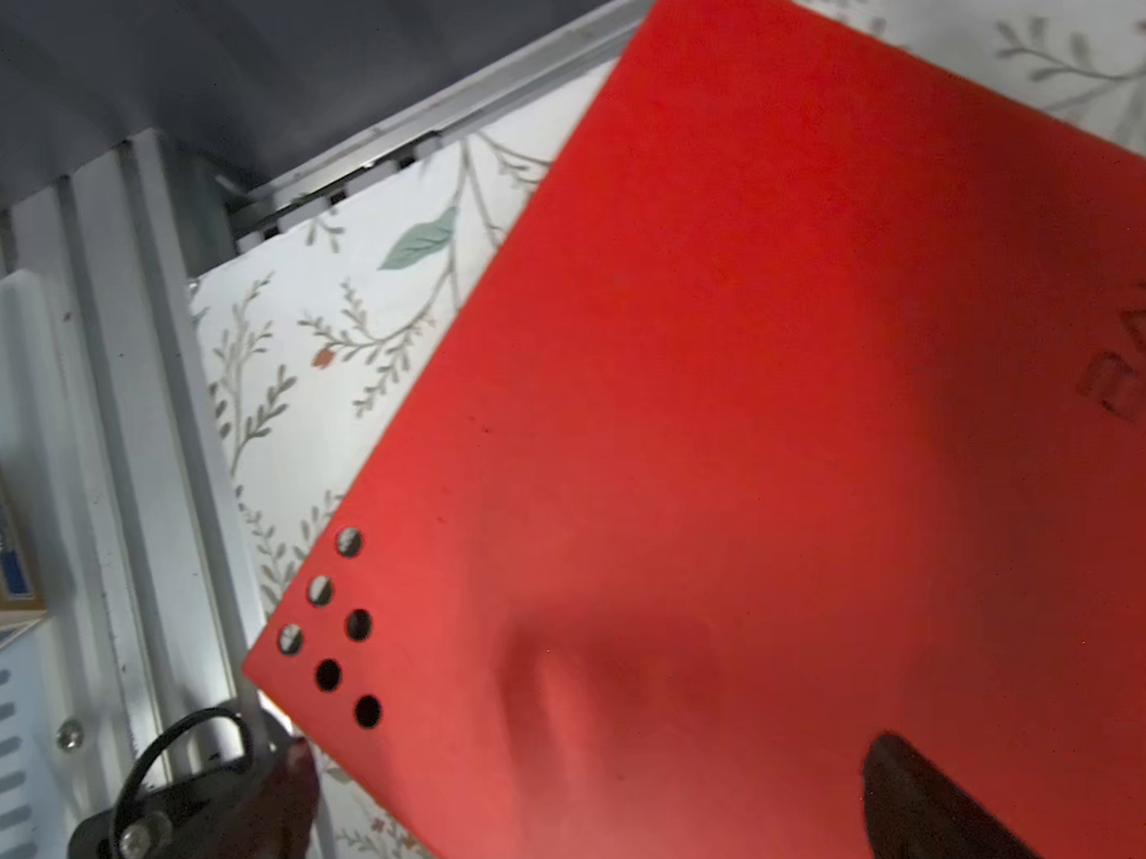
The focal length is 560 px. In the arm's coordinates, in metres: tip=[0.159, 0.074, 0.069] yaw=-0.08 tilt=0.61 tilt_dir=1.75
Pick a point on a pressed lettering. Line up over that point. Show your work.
Pressed lettering: at (1142, 341)
Where the gripper would land: (617, 685)
Error right in the image ≈ 0.131 m
Error up in the image ≈ 0.081 m
Image right, in the arm's axes = (cos(yaw), sin(yaw)) = (cos(-0.08), sin(-0.08)) = (0.997, -0.080)
Image up, in the arm's axes = (-sin(yaw), cos(yaw)) = (0.080, 0.997)
Move = error right * image right + error up * image up = 0.131 * (0.997, -0.080) + 0.081 * (0.080, 0.997) = (0.137, 0.070) m
New position = tip + move = (0.159, 0.074) + (0.137, 0.070) = (0.296, 0.144) m
Distance to move = sqrt(0.137^2 + 0.070^2) = 0.154 m
Already lined up (within 0.02 m)? 0.154 >= 0.02, so no
